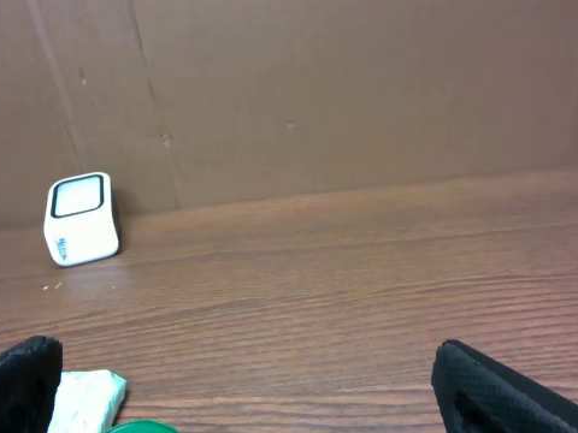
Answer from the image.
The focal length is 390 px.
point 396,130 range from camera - 59.6 centimeters
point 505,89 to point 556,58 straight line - 6.9 centimeters
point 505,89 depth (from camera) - 57.4 centimeters
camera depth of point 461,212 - 53.1 centimeters
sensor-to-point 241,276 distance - 44.9 centimeters
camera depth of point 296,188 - 63.3 centimeters
